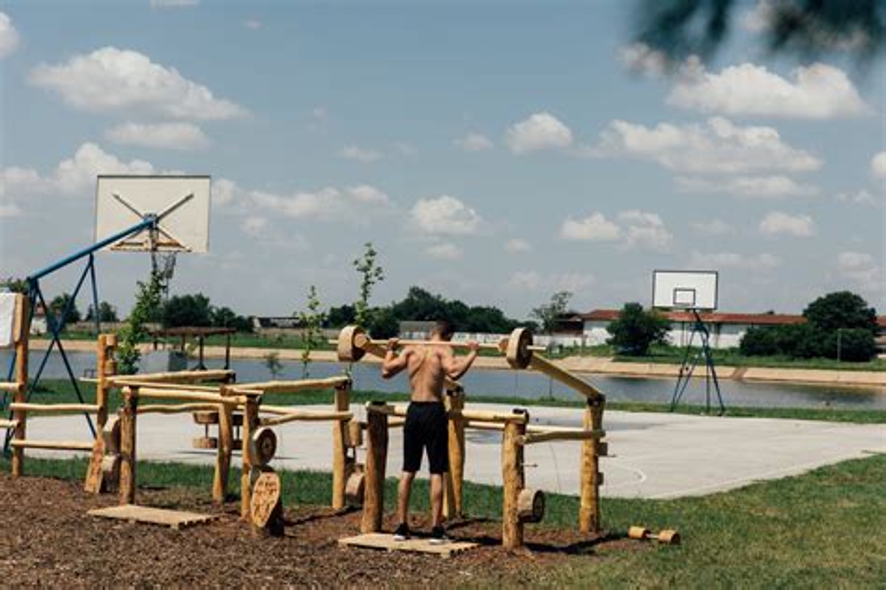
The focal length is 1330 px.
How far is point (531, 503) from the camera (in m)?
10.625
